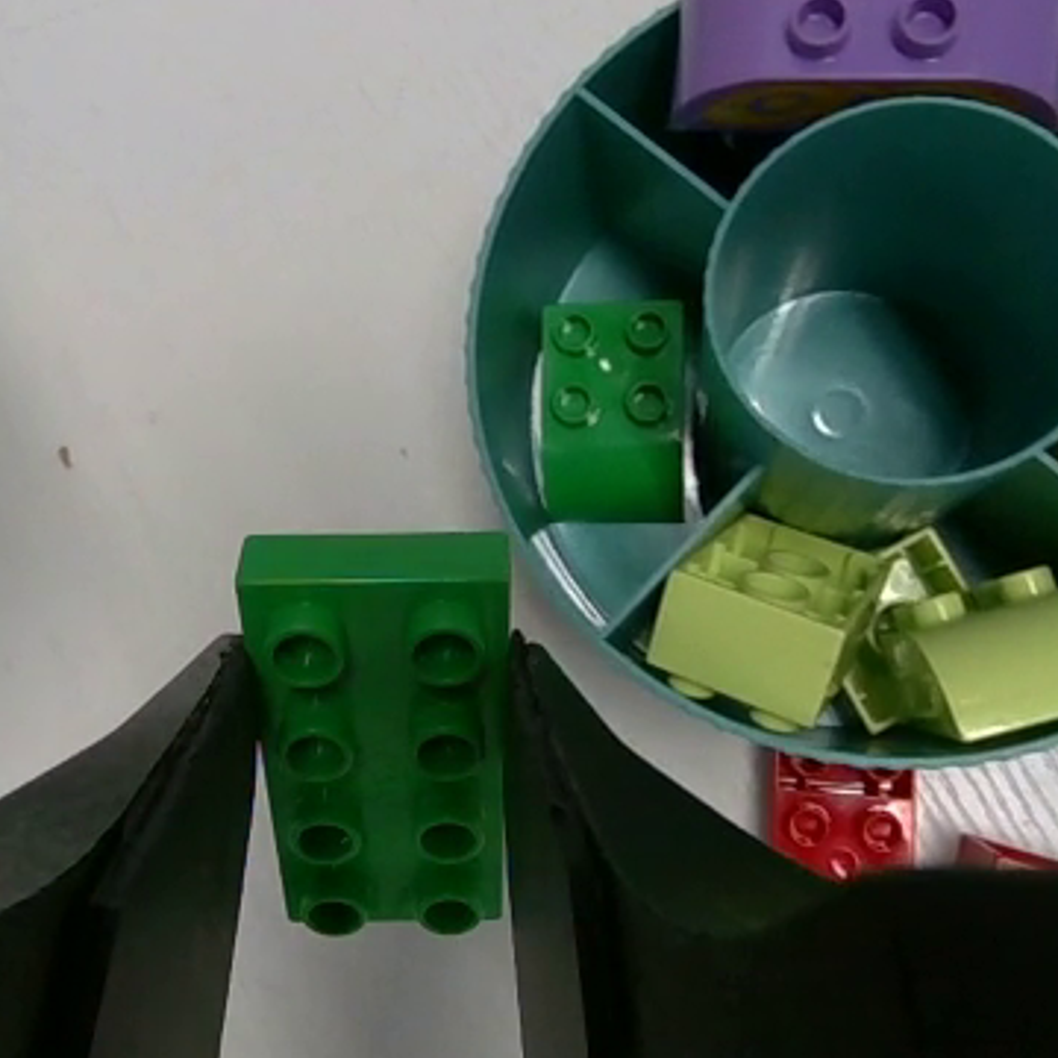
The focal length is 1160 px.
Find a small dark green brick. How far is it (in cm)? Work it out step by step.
Location: (615, 409)
Endpoints: (609, 301), (609, 521)
Span in the image = 521 - 301 = 220 px
Real span ~ 4.9 cm
Distance = focal length * real span / span in the image = 1160 * 4.9 / 220 = 25.8 cm
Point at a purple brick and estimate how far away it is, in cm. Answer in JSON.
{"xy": [874, 1], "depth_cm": 17.8}
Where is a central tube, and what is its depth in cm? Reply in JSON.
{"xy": [918, 307], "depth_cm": 24.8}
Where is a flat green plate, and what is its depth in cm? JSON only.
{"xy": [374, 736], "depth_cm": 14.2}
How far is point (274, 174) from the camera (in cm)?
33.1
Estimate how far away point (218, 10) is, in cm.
34.1
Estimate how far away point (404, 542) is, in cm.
13.5
